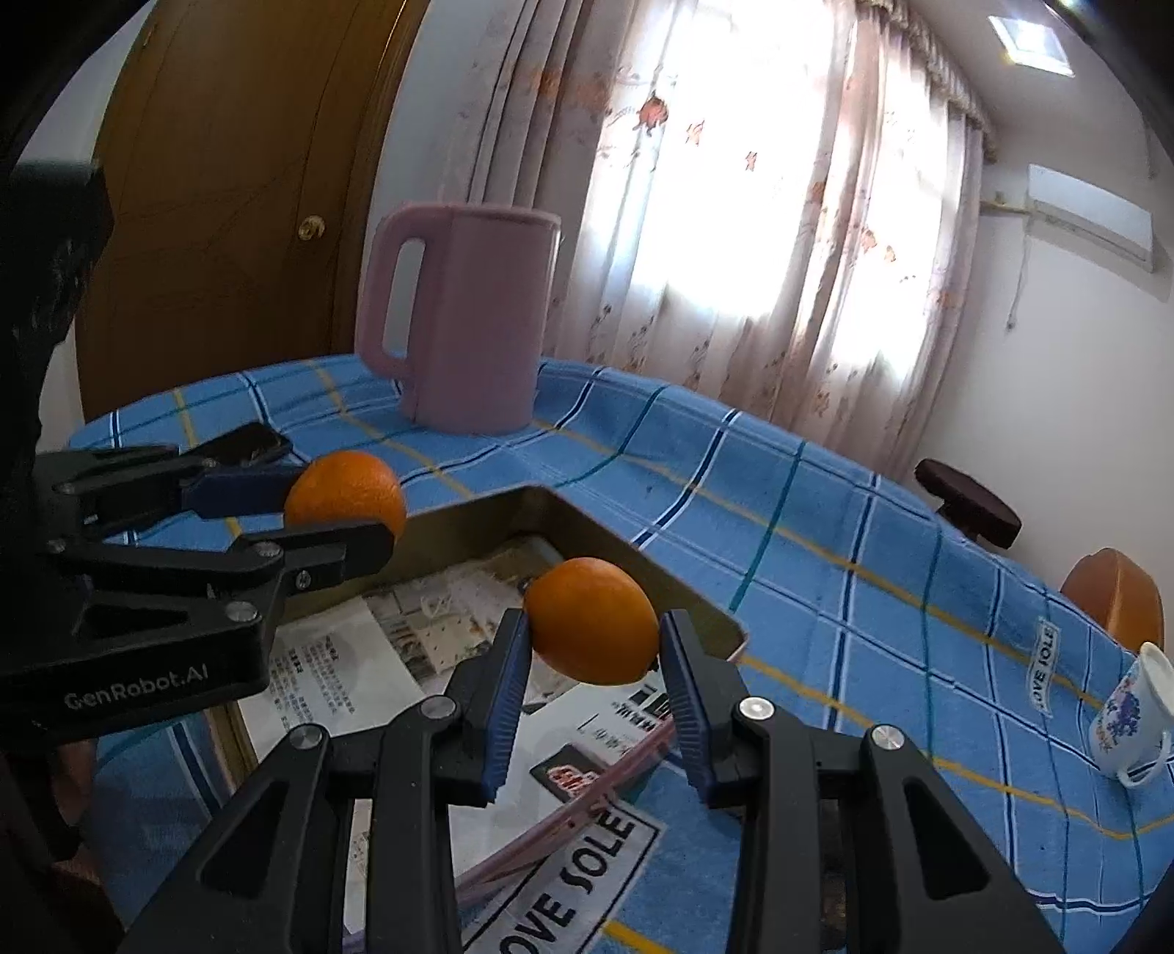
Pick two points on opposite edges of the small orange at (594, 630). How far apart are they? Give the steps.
Real size ≈ 3.4 cm
Opposite edges: (578, 558), (606, 684)
Size in the image = √((606 - 578)² + (684 - 558)²) = 129 px
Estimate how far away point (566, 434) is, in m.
0.444
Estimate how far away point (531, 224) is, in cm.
33.4
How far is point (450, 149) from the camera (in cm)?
66.8
